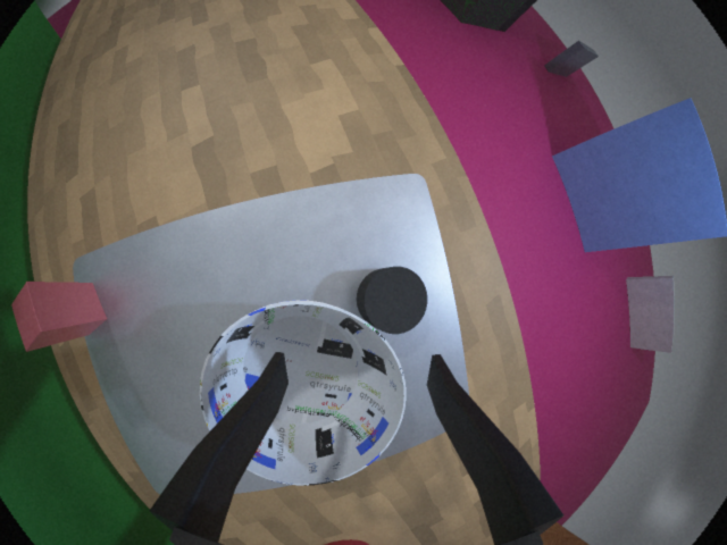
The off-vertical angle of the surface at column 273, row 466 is 3 deg.
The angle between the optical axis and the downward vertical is 15 deg.
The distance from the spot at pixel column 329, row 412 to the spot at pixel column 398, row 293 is 134 mm.
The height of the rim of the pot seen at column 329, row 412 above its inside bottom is 73 mm.
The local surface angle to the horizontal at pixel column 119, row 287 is 0 deg.
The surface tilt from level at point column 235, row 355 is 66 deg.
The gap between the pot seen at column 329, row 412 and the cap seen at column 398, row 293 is 10 mm.
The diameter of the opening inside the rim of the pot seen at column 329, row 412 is 141 mm.
